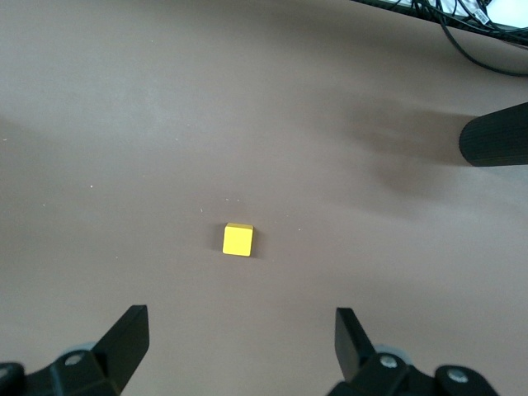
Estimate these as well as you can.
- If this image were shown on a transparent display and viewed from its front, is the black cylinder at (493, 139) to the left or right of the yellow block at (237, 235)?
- Right.
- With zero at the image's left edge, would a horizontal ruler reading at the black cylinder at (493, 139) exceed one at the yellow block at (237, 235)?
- Yes.
